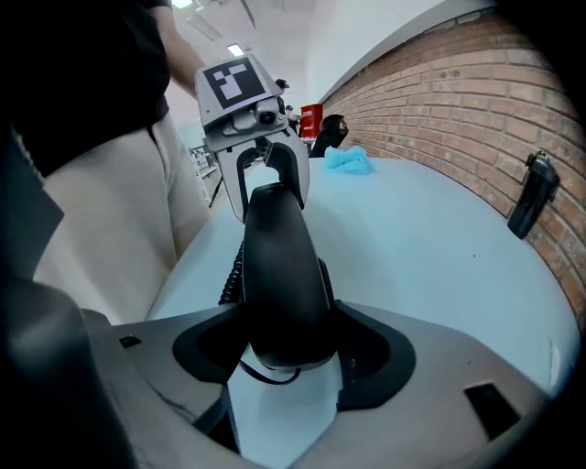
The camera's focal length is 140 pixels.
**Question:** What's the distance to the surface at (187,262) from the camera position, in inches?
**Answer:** 6.4

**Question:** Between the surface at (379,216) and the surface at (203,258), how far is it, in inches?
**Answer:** 10.6

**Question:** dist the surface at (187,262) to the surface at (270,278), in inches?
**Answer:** 5.8

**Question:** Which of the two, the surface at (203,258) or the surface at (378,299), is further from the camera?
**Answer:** surface at (203,258)

